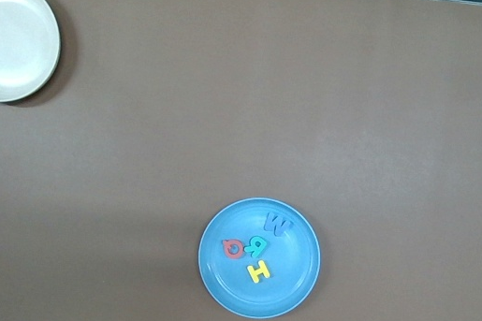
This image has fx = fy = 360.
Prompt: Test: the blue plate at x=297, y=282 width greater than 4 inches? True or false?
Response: True

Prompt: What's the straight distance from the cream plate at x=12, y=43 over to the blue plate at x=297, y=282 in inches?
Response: Roughly 24.4 inches

